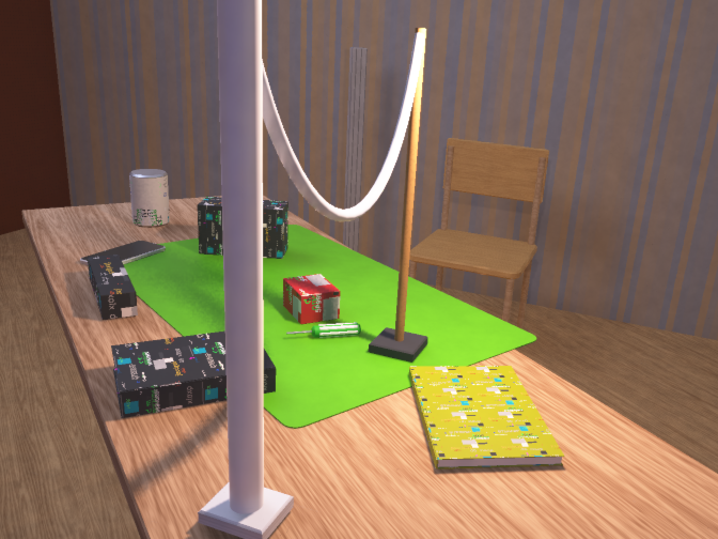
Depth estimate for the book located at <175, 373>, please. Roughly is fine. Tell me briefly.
The depth is 79 cm.
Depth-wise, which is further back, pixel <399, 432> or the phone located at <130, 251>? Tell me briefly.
I think the phone located at <130, 251>.
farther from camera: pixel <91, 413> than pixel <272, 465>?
yes
